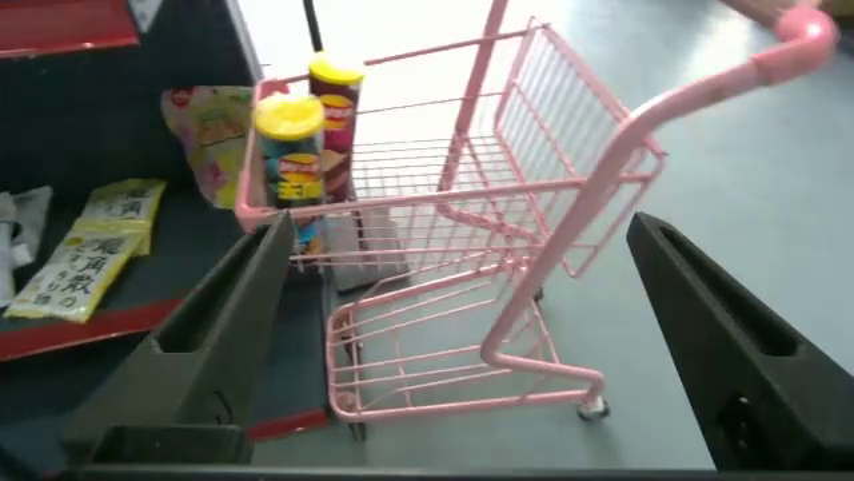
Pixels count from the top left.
width (the yellow lid at 288,114) (cm): 6.5
